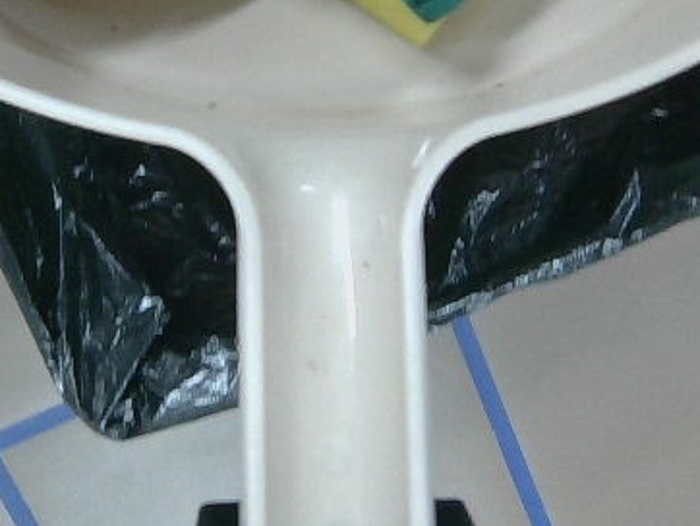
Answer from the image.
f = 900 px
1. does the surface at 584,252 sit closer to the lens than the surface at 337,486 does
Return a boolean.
false
